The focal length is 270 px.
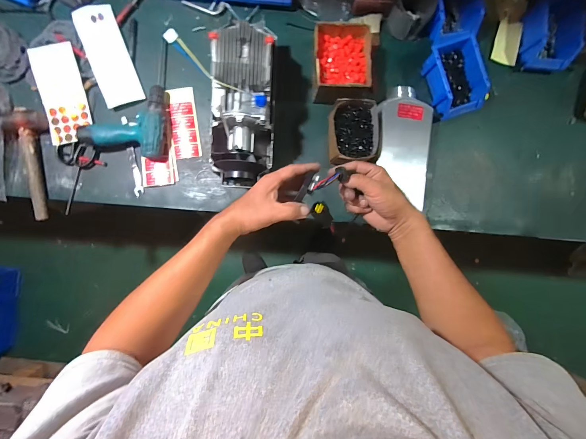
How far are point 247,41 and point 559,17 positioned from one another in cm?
90.0

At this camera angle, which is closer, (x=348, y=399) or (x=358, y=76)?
(x=348, y=399)

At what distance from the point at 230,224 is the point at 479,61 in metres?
0.770

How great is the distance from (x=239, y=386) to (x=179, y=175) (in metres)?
0.647

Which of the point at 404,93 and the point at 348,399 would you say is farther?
the point at 404,93

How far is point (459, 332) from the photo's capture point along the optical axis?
0.375m

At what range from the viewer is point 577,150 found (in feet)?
2.645

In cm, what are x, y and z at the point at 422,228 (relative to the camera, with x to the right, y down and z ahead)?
(19.5, 1.3, 41.1)

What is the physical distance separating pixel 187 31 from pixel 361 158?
58.2cm

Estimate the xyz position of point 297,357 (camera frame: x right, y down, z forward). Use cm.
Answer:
(0.4, 11.2, 22.0)

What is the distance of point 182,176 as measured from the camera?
736 mm

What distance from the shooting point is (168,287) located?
361 mm

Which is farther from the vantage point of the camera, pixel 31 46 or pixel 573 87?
pixel 573 87

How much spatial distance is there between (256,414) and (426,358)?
0.149m

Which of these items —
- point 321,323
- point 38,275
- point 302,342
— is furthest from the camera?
point 38,275

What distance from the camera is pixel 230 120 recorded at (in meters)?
0.571

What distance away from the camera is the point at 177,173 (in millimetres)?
733

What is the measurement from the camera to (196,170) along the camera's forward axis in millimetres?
741

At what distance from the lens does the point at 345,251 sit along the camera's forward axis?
1.471 metres

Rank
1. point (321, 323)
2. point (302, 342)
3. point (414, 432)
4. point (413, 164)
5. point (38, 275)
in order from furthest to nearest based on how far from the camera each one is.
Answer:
point (38, 275) → point (413, 164) → point (321, 323) → point (302, 342) → point (414, 432)

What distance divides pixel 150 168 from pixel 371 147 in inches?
22.91

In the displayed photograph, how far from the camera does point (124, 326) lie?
0.333 metres

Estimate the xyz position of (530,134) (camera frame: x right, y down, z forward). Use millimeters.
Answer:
(707, -252, 809)
